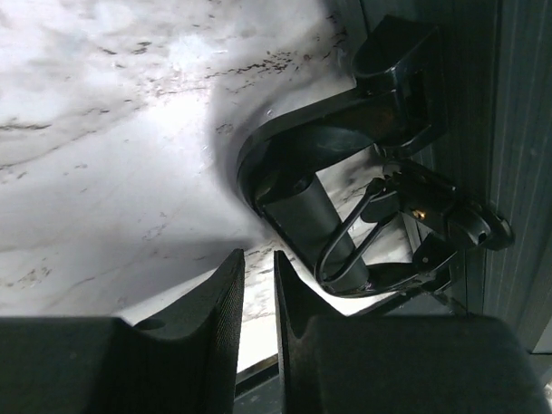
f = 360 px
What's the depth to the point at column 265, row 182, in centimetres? Depth: 11.6 cm.
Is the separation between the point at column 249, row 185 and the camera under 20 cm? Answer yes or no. yes
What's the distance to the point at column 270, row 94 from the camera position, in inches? Maybe 4.8 in.
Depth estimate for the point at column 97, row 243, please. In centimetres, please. The depth is 11.3 cm.
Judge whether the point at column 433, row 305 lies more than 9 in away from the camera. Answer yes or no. yes
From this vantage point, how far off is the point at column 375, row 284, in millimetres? Depth: 190 mm.
